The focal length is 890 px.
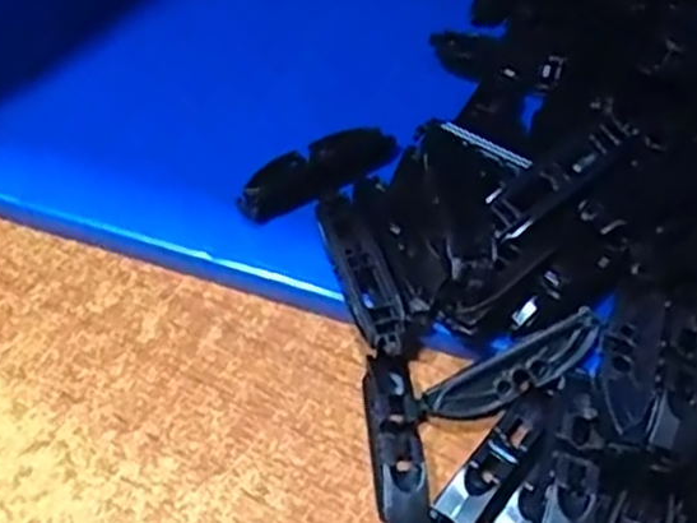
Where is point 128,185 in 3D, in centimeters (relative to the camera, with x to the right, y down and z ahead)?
(-12.3, -4.2, 49.0)

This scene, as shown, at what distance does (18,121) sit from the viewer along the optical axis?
430 millimetres

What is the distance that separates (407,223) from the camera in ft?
1.25

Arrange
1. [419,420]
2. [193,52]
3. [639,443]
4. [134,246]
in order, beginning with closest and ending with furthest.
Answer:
[639,443], [419,420], [134,246], [193,52]

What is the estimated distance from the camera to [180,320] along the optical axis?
385mm

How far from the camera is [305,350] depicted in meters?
0.38

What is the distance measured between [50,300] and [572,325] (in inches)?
8.76

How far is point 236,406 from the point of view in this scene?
14.25 inches

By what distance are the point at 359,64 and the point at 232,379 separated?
0.855ft

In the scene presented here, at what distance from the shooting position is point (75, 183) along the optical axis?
462mm

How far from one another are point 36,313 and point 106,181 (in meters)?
0.12

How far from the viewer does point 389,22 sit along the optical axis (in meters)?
0.55

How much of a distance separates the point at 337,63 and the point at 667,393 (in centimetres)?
30.9

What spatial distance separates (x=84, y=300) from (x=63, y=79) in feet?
0.43

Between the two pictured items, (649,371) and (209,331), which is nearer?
(649,371)

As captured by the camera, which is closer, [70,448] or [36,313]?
[70,448]

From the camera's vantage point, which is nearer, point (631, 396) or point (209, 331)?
point (631, 396)

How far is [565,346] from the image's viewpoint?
36.0 cm

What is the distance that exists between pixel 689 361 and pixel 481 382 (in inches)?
3.06

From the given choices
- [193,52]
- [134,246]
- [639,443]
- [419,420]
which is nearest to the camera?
[639,443]

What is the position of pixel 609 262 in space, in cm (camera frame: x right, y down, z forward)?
(10.5, 0.0, 36.2)

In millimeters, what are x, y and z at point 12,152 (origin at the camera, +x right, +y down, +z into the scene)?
(-165, -54, 428)

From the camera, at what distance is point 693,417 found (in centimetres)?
32.4
